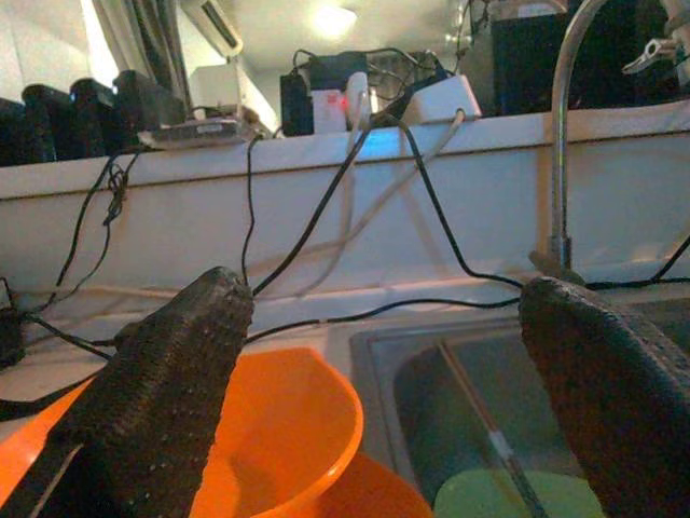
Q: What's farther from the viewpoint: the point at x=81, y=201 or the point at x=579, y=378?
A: The point at x=81, y=201.
